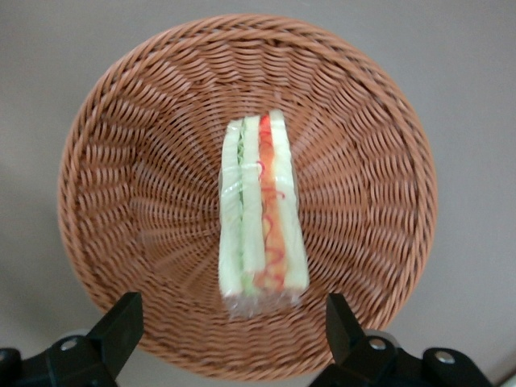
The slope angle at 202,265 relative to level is 2°.
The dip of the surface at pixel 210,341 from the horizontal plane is 58°.
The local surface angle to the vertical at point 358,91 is 37°.
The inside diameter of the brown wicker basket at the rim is 10.8 in.
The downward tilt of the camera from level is 78°.
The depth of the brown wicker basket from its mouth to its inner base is 1.7 in.
